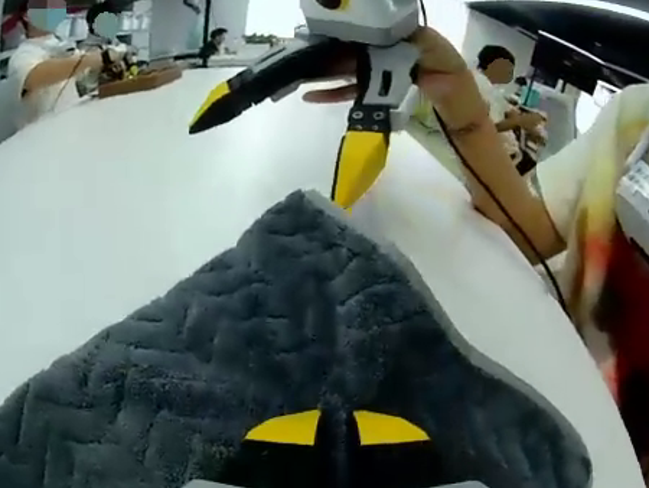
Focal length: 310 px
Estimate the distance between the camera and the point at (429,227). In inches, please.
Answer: ~10.4 inches
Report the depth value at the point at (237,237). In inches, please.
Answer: ~8.5 inches
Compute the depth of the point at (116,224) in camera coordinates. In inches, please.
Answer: ~8.4 inches
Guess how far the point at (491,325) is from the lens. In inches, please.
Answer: ~6.8 inches
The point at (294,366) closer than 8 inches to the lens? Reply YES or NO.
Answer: YES
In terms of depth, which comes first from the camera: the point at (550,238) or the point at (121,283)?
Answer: the point at (121,283)
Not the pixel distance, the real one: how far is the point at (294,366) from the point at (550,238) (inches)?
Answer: ~12.6 inches
